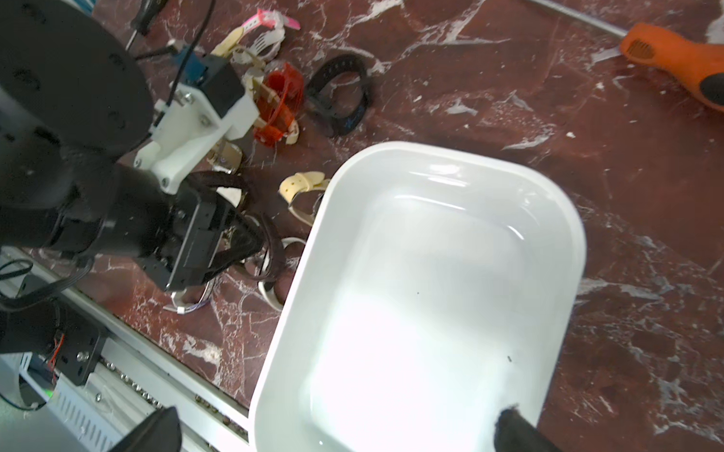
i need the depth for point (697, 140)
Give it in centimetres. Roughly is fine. 24 centimetres
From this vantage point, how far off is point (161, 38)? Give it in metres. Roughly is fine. 0.46 metres
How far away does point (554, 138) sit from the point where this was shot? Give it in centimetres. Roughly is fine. 27 centimetres
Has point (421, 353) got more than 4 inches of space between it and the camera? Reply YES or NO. YES
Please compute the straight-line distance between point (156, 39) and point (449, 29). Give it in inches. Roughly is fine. 16 inches
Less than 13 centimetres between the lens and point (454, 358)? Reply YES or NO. NO
